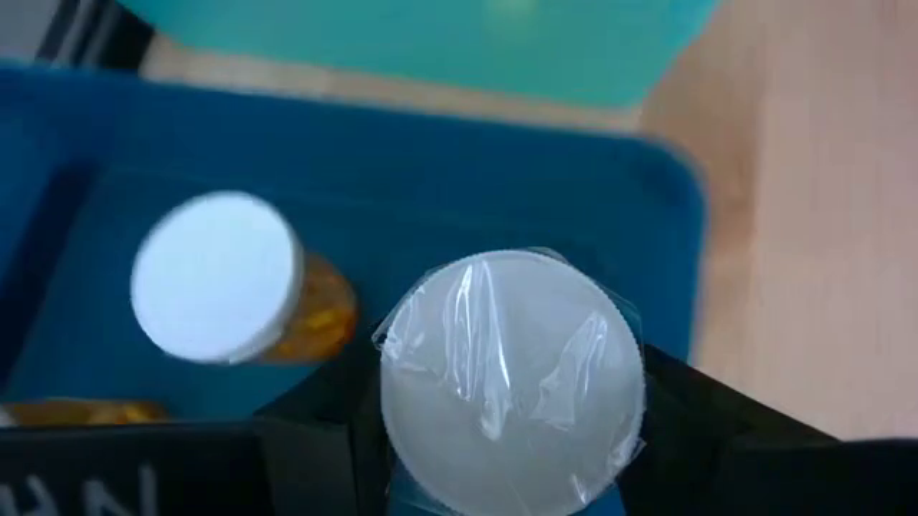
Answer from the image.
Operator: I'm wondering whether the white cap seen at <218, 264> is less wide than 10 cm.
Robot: Yep
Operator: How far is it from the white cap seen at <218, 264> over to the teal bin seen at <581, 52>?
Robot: 14.0 cm
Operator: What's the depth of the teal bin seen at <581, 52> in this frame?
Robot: 16.8 cm
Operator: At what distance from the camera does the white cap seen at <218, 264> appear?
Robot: 12.5 cm
